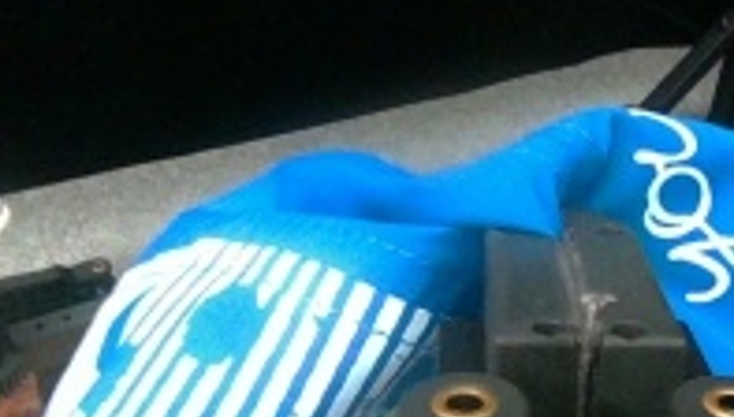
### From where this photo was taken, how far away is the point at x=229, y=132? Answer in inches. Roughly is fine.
It's about 52 in away.

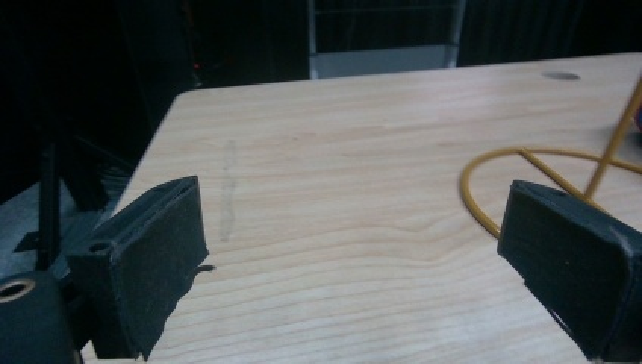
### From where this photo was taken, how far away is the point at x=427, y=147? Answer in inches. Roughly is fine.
It's about 12 in away.

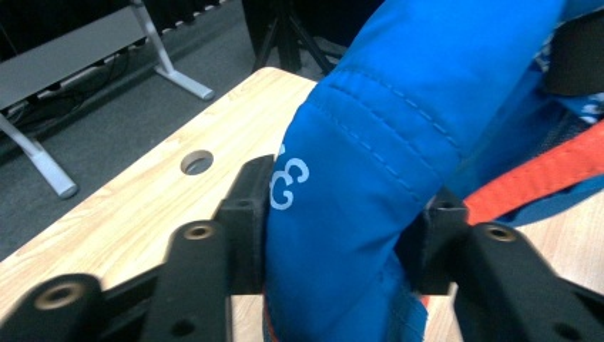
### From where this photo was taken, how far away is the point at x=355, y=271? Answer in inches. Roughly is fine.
It's about 3 in away.

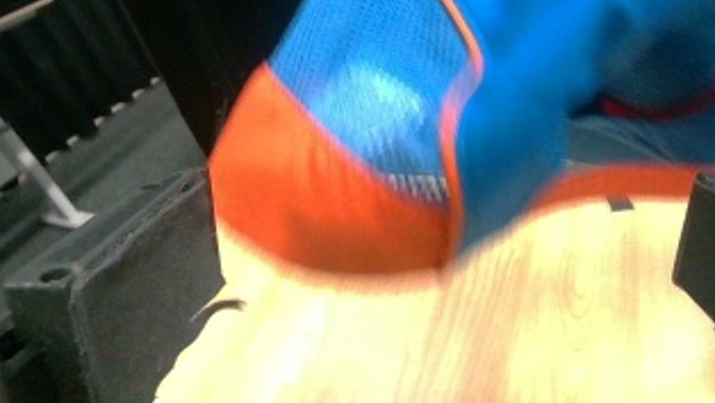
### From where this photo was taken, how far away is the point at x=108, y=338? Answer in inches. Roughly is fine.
It's about 3 in away.

